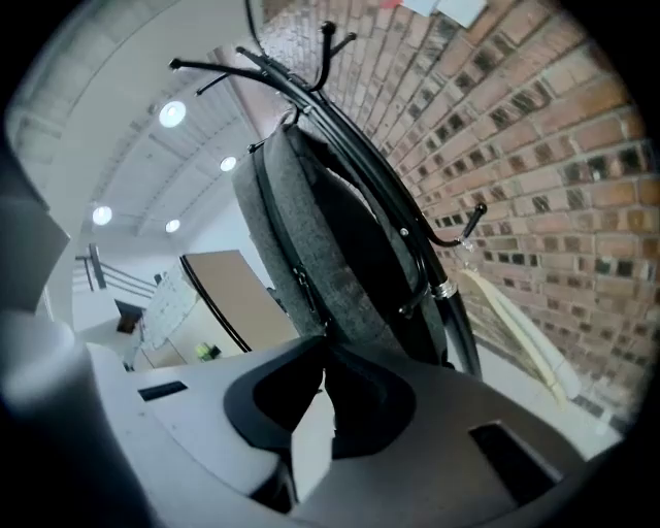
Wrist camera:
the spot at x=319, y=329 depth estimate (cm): 10
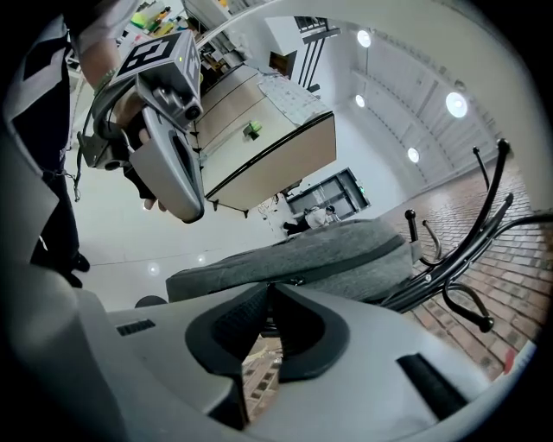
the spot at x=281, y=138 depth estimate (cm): 117
